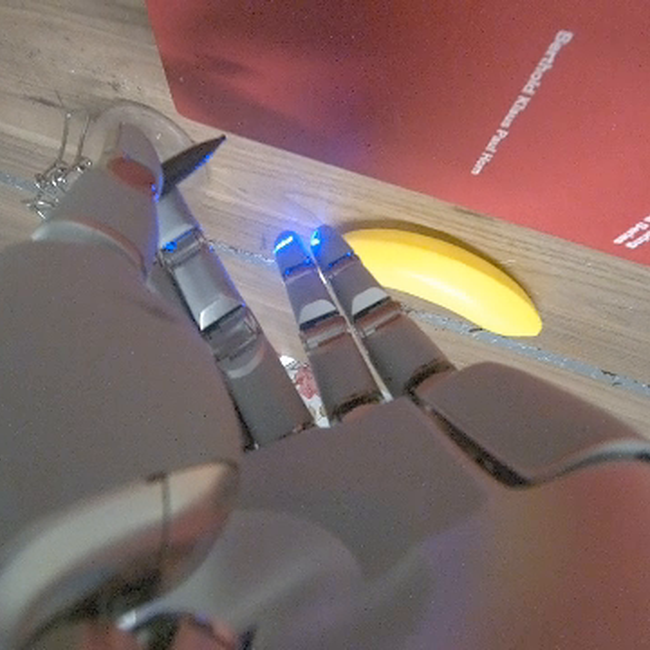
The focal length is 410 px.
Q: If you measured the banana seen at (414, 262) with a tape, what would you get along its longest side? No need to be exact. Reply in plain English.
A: I'd say 140 mm.
